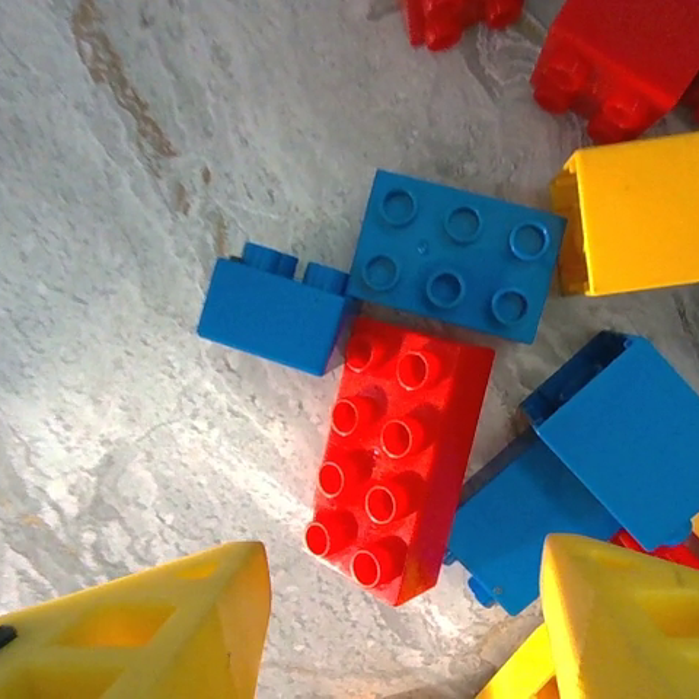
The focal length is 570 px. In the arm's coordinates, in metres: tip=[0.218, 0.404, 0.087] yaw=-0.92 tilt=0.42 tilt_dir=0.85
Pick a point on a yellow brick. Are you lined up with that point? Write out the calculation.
Yellow brick: at (667, 204)
Going straight down, the gripper lands at: (419, 498)
Offset right in the image ≈ 0.055 m
Offset up in the image ≈ 0.065 m
Image right, in the arm's axes = (cos(yaw), sin(yaw)) = (cos(-0.92), sin(-0.92)) = (0.606, -0.796)
Image up, in the arm's axes = (-sin(yaw), cos(yaw)) = (0.796, 0.606)
Move = offset right · image right + offset up · image up = 0.055 · (0.606, -0.796) + 0.065 · (0.796, 0.606) = (0.085, -0.004) m
Goal = tip + move = (0.218, 0.404) + (0.085, -0.004) = (0.303, 0.400) m
Length of the move = √(0.085² + (-0.004)²) = 0.085 m
Lined up (within 0.02 m)? 0.085 ≥ 0.02, so no
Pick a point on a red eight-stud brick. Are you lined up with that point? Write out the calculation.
Red eight-stud brick: at (398, 459)
Going straight down, the gripper lands at: (419, 498)
Offset right in the image ≈ -0.006 m
Offset up in the image ≈ 0.009 m
Image right, in the arm's axes = (cos(yaw), sin(yaw)) = (cos(-0.92), sin(-0.92)) = (0.606, -0.796)
Image up, in the arm's axes = (-sin(yaw), cos(yaw)) = (0.796, 0.606)
Move = offset right · image right + offset up · image up = -0.006 · (0.606, -0.796) + 0.009 · (0.796, 0.606) = (0.004, 0.010) m
Goal = tip + move = (0.218, 0.404) + (0.004, 0.010) = (0.222, 0.414) m
Length of the move = √(0.004² + 0.010²) = 0.011 m
Lined up (within 0.02 m)? 0.011 < 0.02, so yes
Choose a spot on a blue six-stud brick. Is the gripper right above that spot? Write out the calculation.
Blue six-stud brick: at (456, 257)
Going straight down, the gripper lands at: (419, 498)
Offset right in the image ≈ 0.009 m
Offset up in the image ≈ 0.057 m
Image right, in the arm's axes = (cos(yaw), sin(yaw)) = (cos(-0.92), sin(-0.92)) = (0.606, -0.796)
Image up, in the arm's axes = (-sin(yaw), cos(yaw)) = (0.796, 0.606)
Move = offset right · image right + offset up · image up = 0.009 · (0.606, -0.796) + 0.057 · (0.796, 0.606) = (0.051, 0.027) m
Goal = tip + move = (0.218, 0.404) + (0.051, 0.027) = (0.269, 0.431) m
Length of the move = √(0.051² + 0.027²) = 0.058 m
Lined up (within 0.02 m)? 0.058 ≥ 0.02, so no
